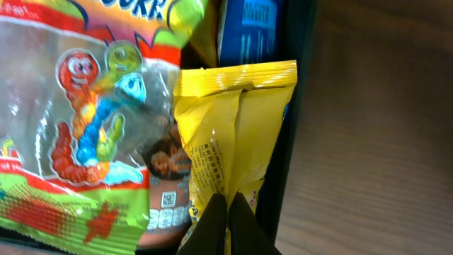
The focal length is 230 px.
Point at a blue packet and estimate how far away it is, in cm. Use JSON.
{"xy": [248, 40], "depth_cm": 13.8}
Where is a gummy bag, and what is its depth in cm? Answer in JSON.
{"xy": [90, 52], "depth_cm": 10.5}
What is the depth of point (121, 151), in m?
0.102
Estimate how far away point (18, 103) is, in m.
0.102
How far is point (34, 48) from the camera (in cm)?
10.0
